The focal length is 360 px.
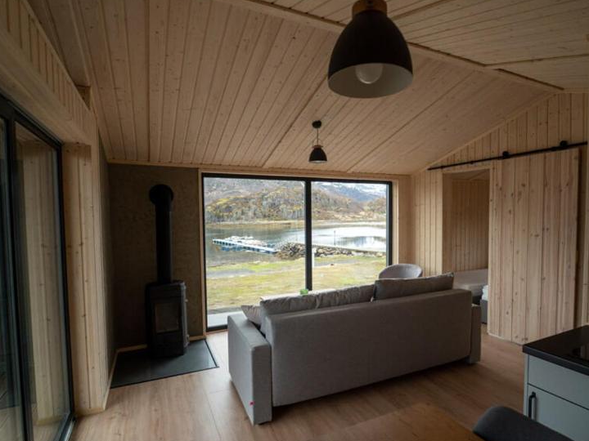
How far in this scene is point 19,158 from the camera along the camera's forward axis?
2031 millimetres

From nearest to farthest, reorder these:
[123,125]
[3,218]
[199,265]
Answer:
1. [3,218]
2. [123,125]
3. [199,265]

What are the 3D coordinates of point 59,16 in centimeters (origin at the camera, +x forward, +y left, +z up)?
(215, 132, 115)

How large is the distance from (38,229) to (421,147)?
178 inches

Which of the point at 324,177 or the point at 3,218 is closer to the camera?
the point at 3,218

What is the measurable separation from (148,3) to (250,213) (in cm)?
325

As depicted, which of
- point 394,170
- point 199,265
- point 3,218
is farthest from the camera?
point 394,170

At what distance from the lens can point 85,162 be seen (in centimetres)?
287

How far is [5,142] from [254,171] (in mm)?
3515

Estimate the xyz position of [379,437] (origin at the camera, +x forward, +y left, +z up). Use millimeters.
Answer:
(1260, -313, -794)

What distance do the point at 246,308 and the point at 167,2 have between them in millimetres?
2424

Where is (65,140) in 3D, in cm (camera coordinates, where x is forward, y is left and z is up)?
(276, 166, 59)

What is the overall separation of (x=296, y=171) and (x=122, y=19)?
10.6 ft

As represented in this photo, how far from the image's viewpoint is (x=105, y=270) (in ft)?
11.6

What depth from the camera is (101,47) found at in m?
2.67

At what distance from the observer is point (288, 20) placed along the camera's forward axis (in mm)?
2695

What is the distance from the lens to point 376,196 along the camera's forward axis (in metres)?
6.29

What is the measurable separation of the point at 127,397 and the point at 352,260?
154 inches

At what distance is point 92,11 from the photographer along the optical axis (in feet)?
7.74

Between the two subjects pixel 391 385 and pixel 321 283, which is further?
pixel 321 283

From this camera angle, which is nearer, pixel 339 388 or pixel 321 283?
pixel 339 388

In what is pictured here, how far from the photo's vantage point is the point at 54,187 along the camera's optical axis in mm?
2725

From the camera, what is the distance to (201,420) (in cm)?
285
